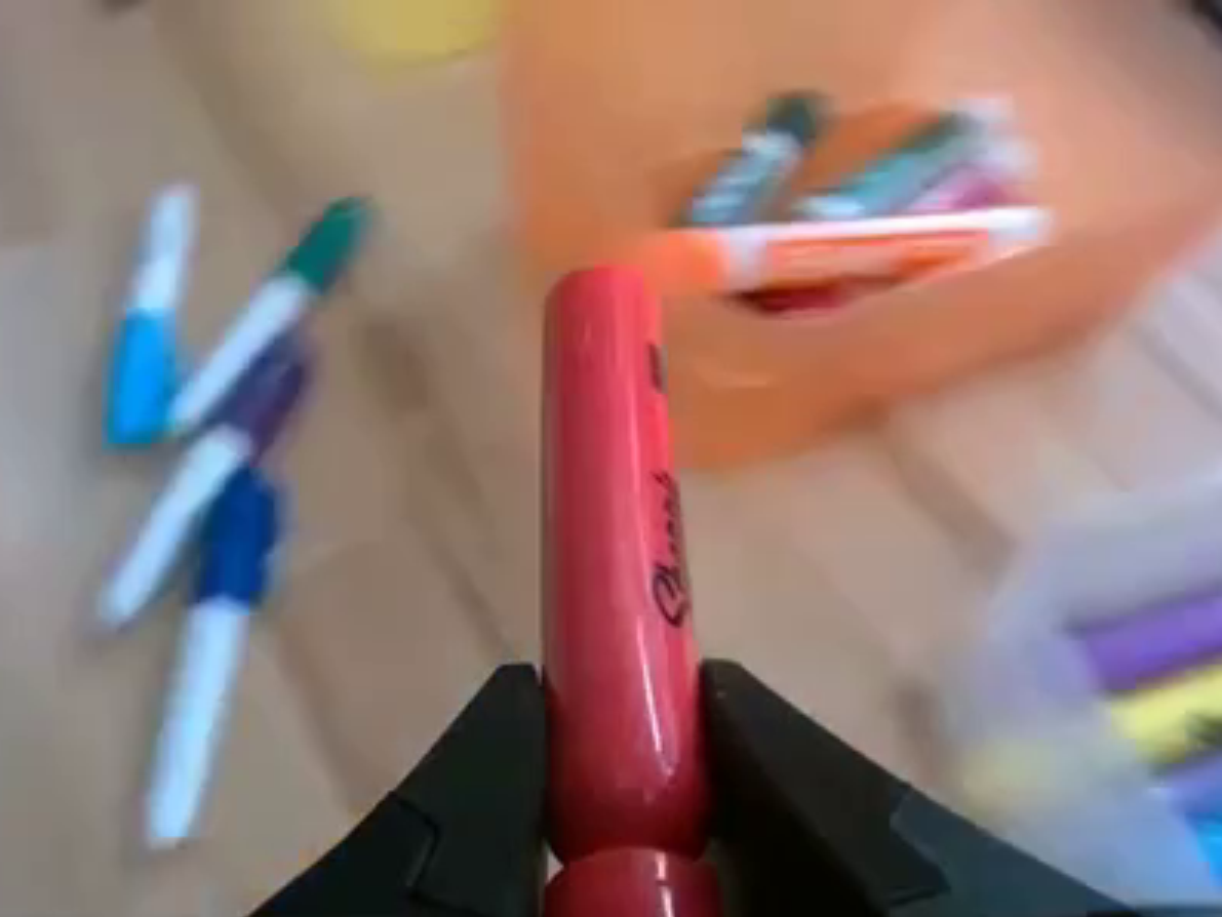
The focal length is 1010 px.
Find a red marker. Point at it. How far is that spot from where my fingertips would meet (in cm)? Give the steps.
Where the fingertips would meet: pixel (633, 720), depth ≈ 10.9 cm
Red marker: pixel (629, 773), depth ≈ 8.6 cm
Forward = object depth - fingertip depth = 8.6 - 10.9 = -2.3 cm
Right of the fingertips ≈ -0.3 cm
Down from the fingertips ≈ 0.1 cm
Straight-line distance = √(forward² + right² + down²) = √((-2.3)² + (-0.3)² + 0.1²) = 2.3 cm
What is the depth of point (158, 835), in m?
0.198
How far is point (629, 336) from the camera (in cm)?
13.1
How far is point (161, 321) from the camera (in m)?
0.257
